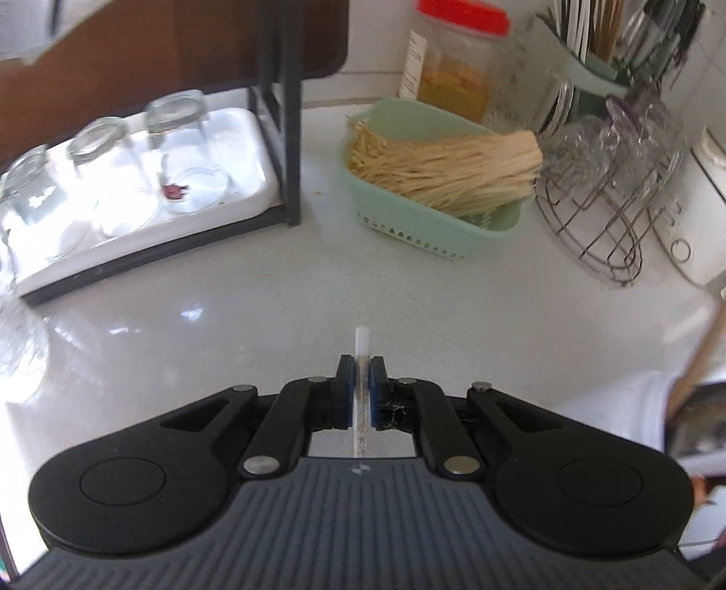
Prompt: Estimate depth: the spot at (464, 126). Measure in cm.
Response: About 26.8 centimetres.

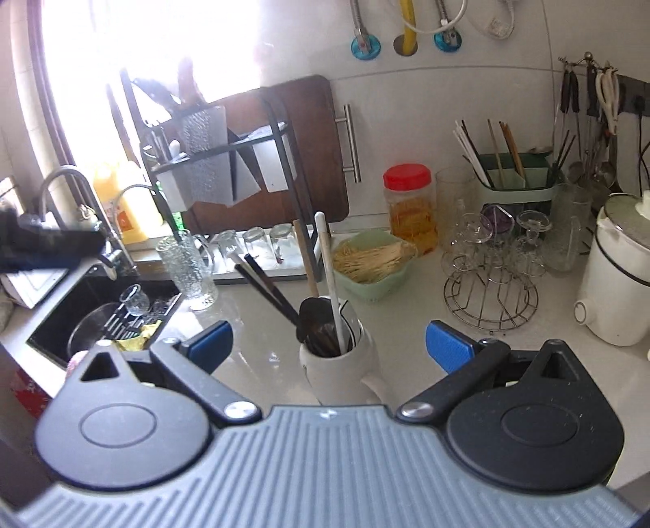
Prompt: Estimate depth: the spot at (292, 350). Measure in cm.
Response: About 45.9 centimetres.

